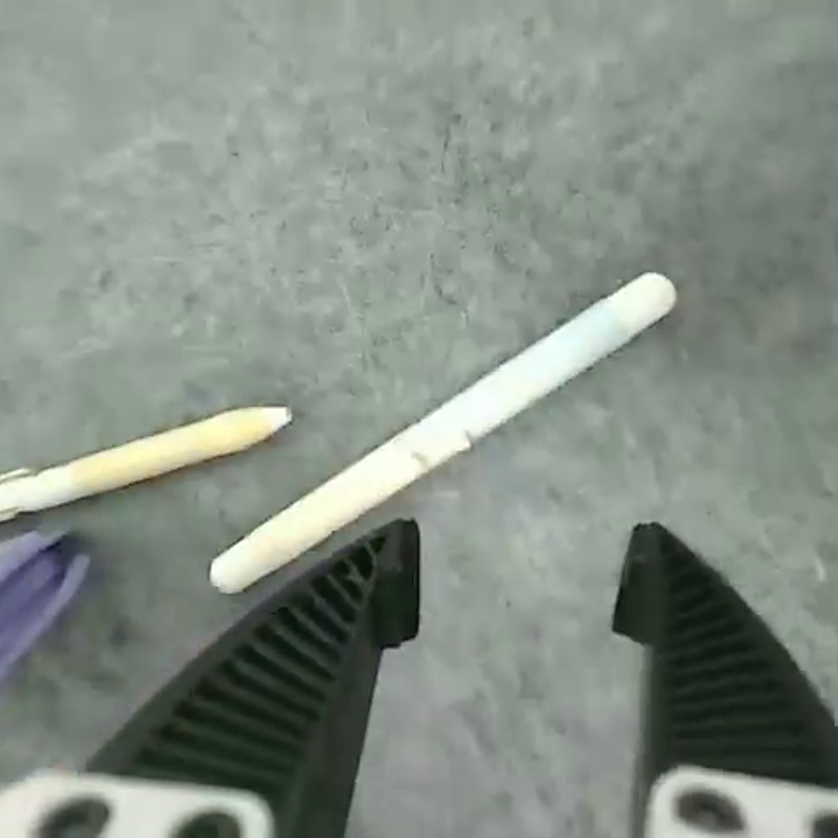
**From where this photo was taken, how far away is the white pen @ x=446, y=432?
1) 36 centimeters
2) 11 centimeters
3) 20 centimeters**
3) 20 centimeters

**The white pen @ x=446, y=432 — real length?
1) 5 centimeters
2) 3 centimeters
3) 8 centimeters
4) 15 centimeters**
4) 15 centimeters

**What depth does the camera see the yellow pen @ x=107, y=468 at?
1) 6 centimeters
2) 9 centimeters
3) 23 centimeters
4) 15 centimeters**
3) 23 centimeters

